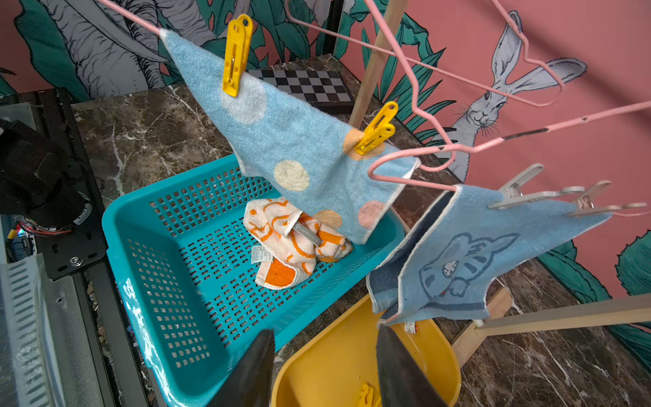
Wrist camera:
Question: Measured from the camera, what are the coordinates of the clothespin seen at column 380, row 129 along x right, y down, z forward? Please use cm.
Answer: (5.2, -6.6, 20.1)

